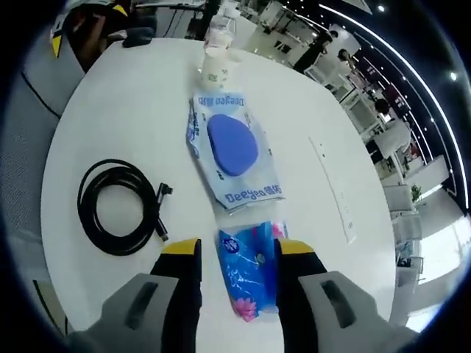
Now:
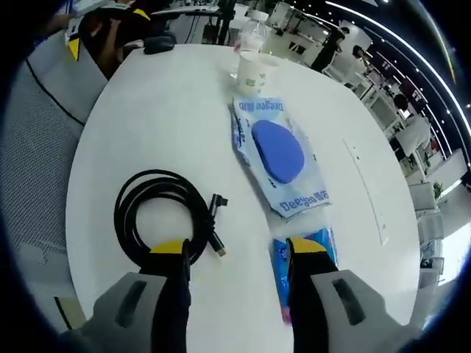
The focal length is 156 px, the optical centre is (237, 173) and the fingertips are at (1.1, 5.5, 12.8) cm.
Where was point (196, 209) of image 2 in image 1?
[146, 197]
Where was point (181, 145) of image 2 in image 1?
[139, 137]
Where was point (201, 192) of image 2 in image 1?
[150, 181]
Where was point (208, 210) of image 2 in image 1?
[156, 198]
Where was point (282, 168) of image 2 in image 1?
[233, 161]
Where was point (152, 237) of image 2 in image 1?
[110, 223]
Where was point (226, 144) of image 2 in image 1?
[181, 137]
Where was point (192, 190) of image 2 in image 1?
[143, 179]
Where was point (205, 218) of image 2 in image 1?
[152, 206]
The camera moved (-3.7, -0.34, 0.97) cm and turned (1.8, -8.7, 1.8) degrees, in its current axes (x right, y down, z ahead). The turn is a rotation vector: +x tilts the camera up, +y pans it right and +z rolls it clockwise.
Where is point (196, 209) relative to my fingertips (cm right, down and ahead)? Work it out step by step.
In image 1: (146, 197)
Lens distortion: too large to triangulate
Estimated depth ≈ 15.8 cm
Right of the camera ≈ -4.4 cm
Down from the camera ≈ 3.8 cm
From the fingertips = (right, down, depth) − fingertips = (-4.4, 3.8, 15.8) − (1.1, 5.5, 12.8) = (-5.5, -1.7, 3.0) cm
Is that point where the fingertips would close? no
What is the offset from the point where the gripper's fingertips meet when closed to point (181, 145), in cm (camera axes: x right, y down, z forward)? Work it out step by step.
In image 1: (139, 137)
Lens distortion: too large to triangulate
Estimated depth ≈ 20.2 cm
Right of the camera ≈ -7.8 cm
Down from the camera ≈ -3.8 cm
From the fingertips = (right, down, depth) − fingertips = (-7.8, -3.8, 20.2) − (1.1, 5.5, 12.8) = (-8.9, -9.3, 7.4) cm
Is that point where the fingertips would close? no
